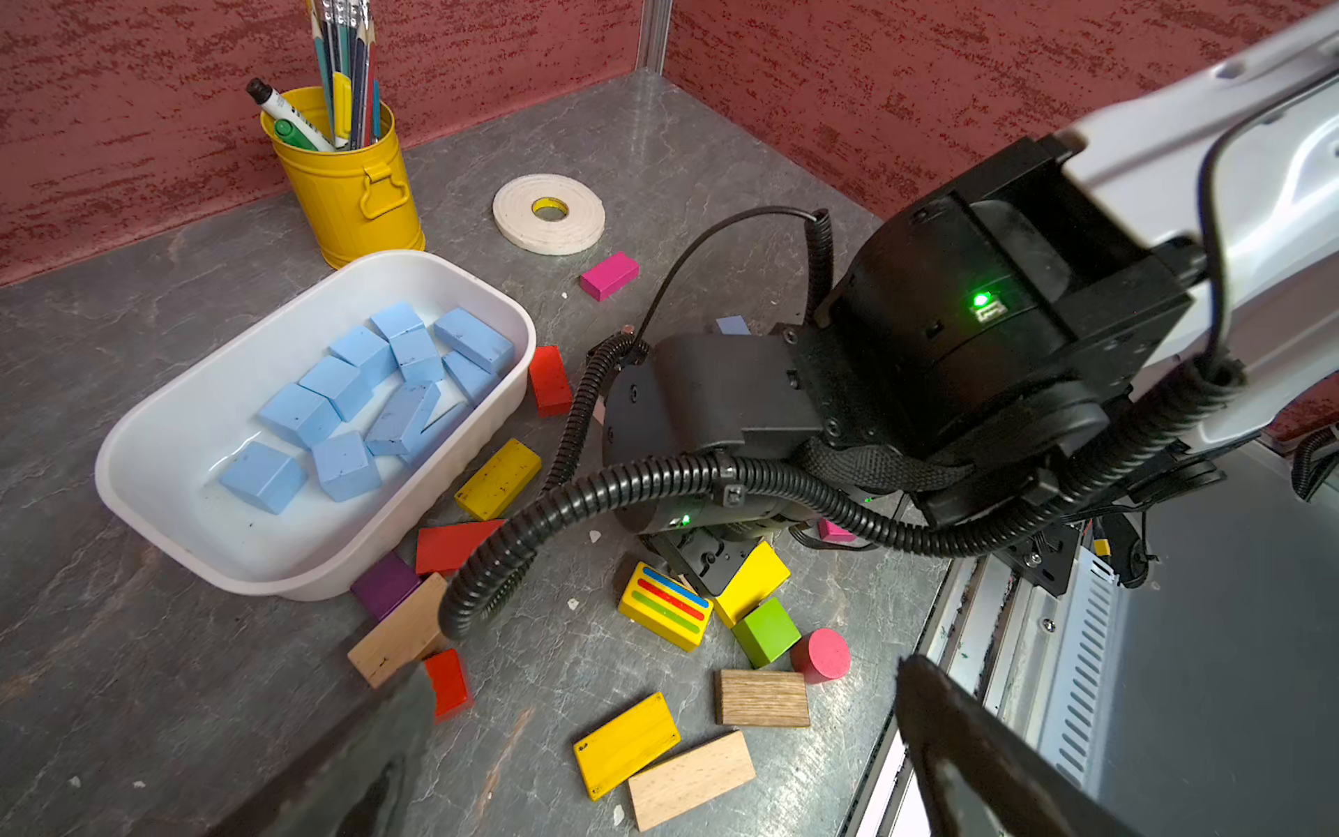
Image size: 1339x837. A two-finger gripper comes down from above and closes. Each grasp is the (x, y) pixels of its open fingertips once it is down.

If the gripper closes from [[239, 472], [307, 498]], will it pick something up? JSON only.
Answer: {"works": true}

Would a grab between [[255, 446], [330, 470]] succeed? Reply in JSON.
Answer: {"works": false, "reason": "blocked"}

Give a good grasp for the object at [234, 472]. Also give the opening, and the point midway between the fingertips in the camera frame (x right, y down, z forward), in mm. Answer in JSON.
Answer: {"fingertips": [[244, 517], [308, 460]], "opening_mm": 48, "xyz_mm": [-268, 48, 326]}

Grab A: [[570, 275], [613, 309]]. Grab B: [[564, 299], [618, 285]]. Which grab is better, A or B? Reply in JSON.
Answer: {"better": "A", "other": "finger_hits_object"}

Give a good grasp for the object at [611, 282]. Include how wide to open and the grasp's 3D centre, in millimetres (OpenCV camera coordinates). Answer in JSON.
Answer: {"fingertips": [[589, 263], [631, 296]], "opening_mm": 61, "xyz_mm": [-58, -134, 500]}

